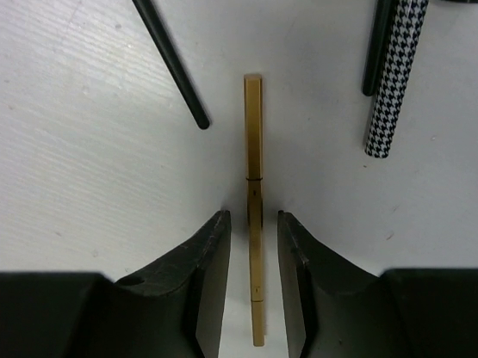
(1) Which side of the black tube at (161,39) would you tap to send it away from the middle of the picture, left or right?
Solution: right
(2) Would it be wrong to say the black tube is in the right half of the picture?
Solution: yes
